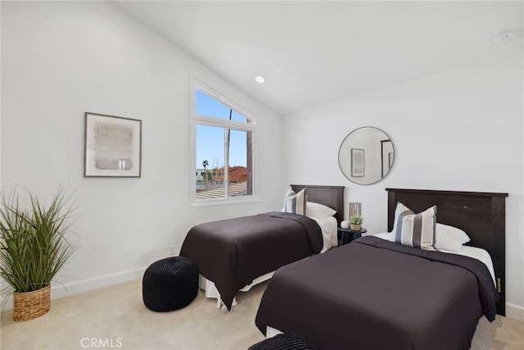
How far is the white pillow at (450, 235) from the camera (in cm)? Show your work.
Endpoints: (435, 238), (469, 238)
Actual size ~ 33.0 cm
Size in the image = 469 - 435 = 34 px
Focal length ~ 250 px
Distance = focal length * actual size / size in the image = 250 * 33.0 / 34 = 242.6 cm
